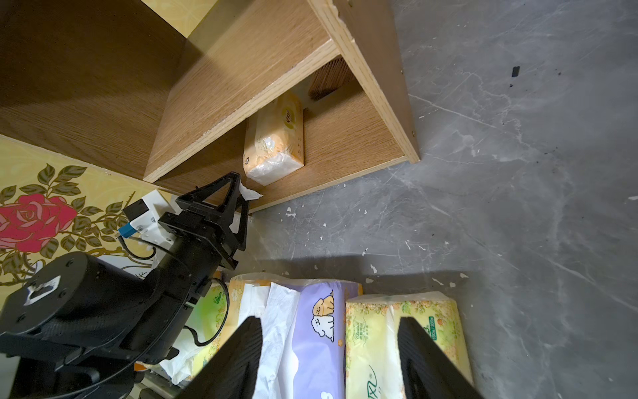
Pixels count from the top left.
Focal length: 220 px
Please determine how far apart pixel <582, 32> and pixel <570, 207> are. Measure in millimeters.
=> They're about 165 millimeters apart.
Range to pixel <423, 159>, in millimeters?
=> I'd estimate 264 millimeters.
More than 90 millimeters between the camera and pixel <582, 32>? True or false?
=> true
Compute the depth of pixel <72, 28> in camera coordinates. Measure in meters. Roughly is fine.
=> It's 0.26 meters away.
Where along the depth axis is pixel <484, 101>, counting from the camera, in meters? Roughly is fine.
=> Estimated at 0.24 meters.
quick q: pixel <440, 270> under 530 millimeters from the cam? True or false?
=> true
